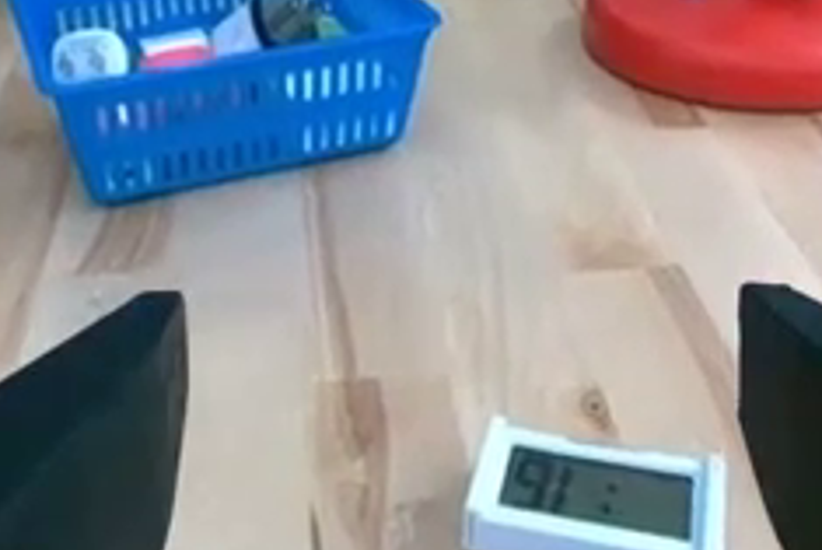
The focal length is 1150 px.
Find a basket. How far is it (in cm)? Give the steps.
Pixel: (250, 113)
Endpoints: (47, 97), (430, 33)
Size in the image = sqrt((430 - 47)^2 + (97 - 33)^2) = 388 px
Physical size ≈ 14.2 cm
Distance = focal length * physical size / size in the image = 1150 * 14.2 / 388 = 42.1 cm
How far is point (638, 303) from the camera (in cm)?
37.4
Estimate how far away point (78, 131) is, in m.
0.41
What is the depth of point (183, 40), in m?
0.48
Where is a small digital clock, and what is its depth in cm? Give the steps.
Pixel: (606, 513)
Endpoints: (468, 485), (723, 530)
Size in the image = sqrt((723 - 468)^2 + (530 - 485)^2) = 259 px
Physical size ≈ 6.2 cm
Distance = focal length * physical size / size in the image = 1150 * 6.2 / 259 = 27.5 cm
